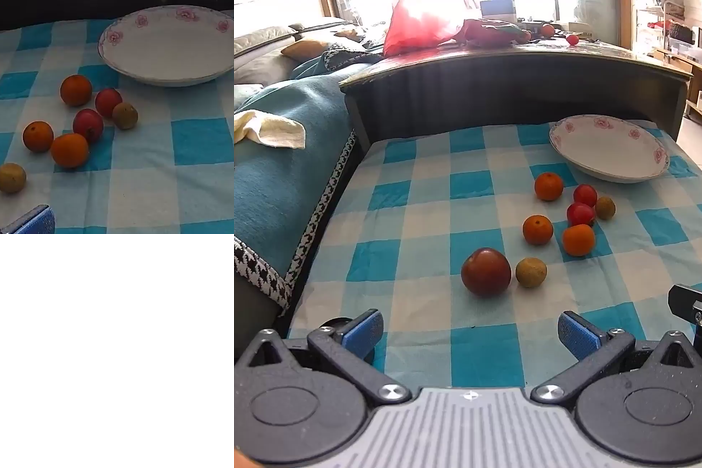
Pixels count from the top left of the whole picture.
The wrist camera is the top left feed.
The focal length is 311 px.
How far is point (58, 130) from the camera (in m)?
0.31
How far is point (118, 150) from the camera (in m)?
0.28
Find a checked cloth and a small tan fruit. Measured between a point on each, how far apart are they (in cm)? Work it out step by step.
Checked cloth: pixel (199, 173), depth ≈ 25.8 cm
Small tan fruit: pixel (125, 116), depth ≈ 29.1 cm
Offset in the image plane ≈ 8.3 cm
Depth offset = 29.1 - 25.8 = 3.3 cm
Total distance = √(offset in the image plane² + depth offset²) = √(8.3² + 3.3²) = 8.9 cm
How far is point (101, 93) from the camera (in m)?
0.31
